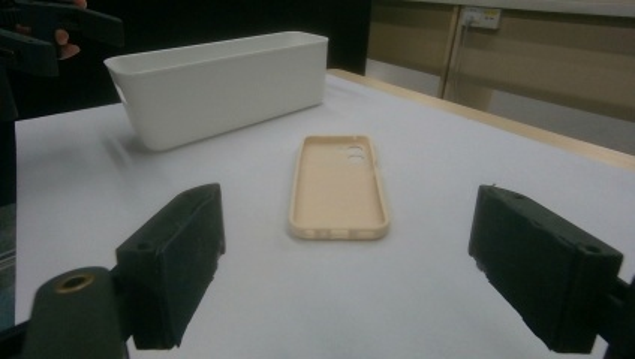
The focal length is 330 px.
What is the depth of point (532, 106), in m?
1.610
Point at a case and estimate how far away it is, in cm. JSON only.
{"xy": [340, 186], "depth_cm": 32.0}
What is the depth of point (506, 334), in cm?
19.0
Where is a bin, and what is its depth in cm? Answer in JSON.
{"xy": [226, 84], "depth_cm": 38.8}
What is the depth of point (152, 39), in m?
0.803
